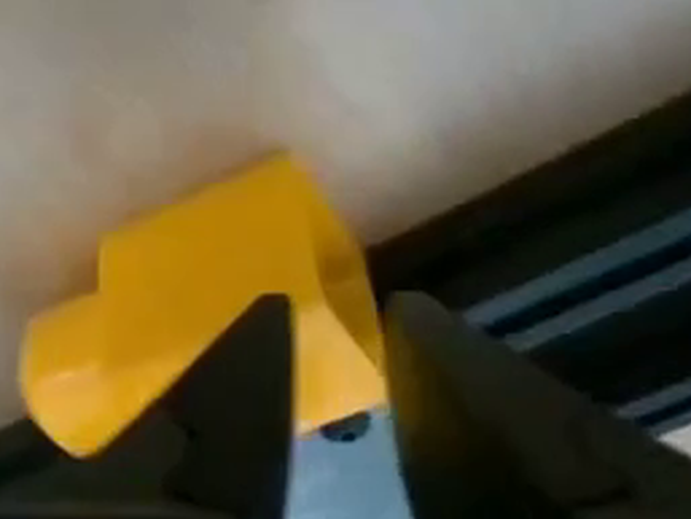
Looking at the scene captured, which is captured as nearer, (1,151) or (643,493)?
(643,493)

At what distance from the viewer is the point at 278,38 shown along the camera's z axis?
122 mm

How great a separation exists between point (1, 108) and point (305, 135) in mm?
47

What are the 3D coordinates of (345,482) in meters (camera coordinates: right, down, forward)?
(-0.001, 0.042, 0.171)

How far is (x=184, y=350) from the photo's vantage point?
0.12 meters

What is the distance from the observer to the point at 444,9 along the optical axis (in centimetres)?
12.4

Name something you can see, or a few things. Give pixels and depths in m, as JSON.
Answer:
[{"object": "yellow brick", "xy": [197, 313], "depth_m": 0.125}]

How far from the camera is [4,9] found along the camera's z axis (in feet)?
0.35

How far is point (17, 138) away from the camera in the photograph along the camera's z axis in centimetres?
12.5

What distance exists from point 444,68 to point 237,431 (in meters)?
0.08

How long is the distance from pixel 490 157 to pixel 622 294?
31 millimetres

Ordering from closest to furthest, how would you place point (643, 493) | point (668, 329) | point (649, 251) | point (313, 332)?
point (643, 493), point (313, 332), point (649, 251), point (668, 329)

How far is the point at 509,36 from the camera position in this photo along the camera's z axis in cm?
13.0

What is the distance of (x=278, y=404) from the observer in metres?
0.08

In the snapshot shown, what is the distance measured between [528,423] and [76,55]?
7.9cm

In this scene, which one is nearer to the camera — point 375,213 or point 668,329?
point 375,213

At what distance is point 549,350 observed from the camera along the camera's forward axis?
6.96 inches

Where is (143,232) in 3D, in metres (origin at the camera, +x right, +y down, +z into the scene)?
(-0.033, -0.004, 0.139)
